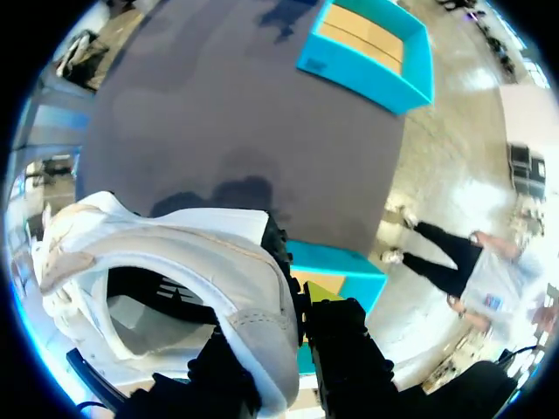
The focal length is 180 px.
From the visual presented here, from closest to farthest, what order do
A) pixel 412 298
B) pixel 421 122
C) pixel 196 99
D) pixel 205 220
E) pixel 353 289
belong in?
pixel 205 220
pixel 196 99
pixel 353 289
pixel 421 122
pixel 412 298

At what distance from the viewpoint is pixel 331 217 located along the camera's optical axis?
1.425 feet

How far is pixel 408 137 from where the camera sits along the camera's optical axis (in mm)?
1248

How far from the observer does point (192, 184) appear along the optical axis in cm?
36.1

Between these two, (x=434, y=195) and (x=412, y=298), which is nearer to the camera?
(x=434, y=195)

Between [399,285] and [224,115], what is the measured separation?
2066mm

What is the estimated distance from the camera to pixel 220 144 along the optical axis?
353mm

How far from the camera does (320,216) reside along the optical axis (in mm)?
429

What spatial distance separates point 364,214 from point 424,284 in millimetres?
2156

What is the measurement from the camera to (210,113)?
331 millimetres

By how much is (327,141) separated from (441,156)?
1805 millimetres

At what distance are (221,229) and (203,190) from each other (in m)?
0.31

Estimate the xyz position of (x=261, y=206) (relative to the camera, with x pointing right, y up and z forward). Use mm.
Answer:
(-66, 18, 399)

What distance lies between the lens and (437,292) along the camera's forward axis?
190.1 centimetres

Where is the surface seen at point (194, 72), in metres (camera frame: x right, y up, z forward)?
(-0.233, 0.339, 0.294)

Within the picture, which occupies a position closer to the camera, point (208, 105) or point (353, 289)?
point (208, 105)

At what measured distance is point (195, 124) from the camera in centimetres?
33.1
